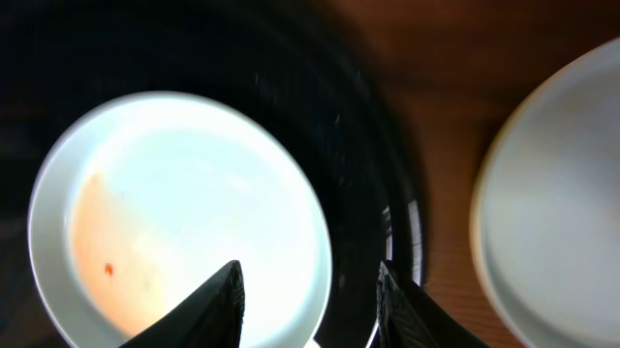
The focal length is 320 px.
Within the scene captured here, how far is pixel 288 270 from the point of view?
0.192 m

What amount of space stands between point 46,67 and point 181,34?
93 millimetres

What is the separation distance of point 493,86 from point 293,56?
0.357 feet

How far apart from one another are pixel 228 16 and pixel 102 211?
0.146 meters

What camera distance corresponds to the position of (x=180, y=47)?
18.2 cm

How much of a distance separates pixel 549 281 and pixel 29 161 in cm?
32.5

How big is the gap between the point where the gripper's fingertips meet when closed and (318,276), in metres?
0.100

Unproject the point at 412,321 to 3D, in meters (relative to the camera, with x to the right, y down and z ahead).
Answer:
(0.022, 0.031, 0.065)

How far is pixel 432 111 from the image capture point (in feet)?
0.562

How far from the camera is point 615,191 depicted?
0.528 ft

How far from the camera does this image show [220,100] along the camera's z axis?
183 millimetres

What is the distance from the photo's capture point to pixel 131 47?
186mm

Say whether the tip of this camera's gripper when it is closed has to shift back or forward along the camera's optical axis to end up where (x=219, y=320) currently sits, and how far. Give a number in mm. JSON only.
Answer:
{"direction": "back", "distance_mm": 23}

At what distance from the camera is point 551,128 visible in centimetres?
15.9

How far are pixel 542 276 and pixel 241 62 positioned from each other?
0.672 feet

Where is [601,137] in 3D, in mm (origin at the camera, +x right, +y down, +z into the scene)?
(149, -18, 158)

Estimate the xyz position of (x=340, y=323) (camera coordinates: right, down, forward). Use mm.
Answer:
(20, 92, 192)

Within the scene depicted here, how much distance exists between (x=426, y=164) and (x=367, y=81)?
0.186ft

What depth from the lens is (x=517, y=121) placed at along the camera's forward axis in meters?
0.157

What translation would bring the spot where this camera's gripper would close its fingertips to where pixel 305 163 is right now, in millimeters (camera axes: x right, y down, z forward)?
(-1, -40, 87)

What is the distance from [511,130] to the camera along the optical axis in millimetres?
158

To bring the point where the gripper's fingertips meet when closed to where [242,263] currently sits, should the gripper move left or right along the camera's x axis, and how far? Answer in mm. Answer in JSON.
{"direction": "left", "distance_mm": 40}
